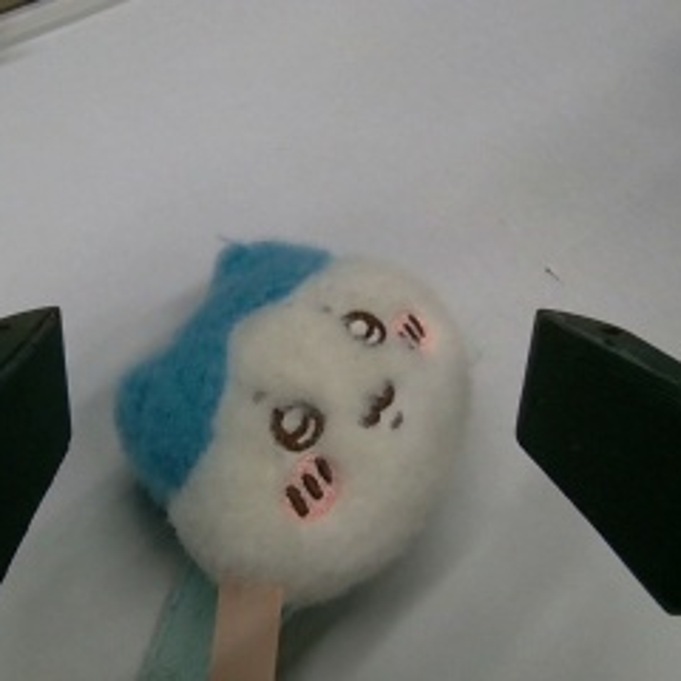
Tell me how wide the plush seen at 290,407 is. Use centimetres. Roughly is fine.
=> 5 cm.
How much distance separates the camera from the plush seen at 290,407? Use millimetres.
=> 95 mm.
